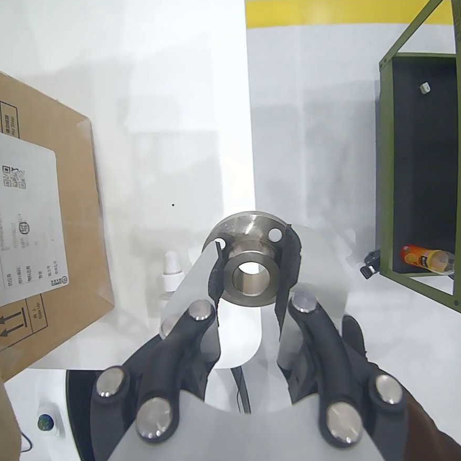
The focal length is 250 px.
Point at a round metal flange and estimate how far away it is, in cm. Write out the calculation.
Pixel: (251, 237)
Opposite edges: (237, 304), (247, 211)
Size in the image = √((247 − 237)² + (304 − 211)²) = 94 px
Physical size ≈ 4.9 cm
Depth = focal length × physical size ÷ size in the image = 250 × 4.9 ÷ 94 = 13.0 cm
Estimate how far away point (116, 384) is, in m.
0.067
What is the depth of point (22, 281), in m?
0.192
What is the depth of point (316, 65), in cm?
82.3
